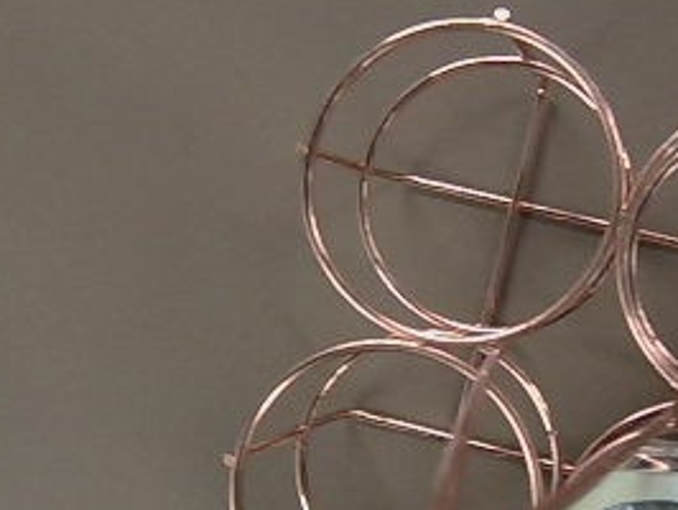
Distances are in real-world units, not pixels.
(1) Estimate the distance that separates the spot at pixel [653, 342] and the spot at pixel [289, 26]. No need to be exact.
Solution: 18 centimeters
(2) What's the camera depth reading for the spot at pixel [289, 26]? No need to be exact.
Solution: 47 centimeters
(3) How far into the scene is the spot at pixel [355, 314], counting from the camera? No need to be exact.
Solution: 46 centimeters
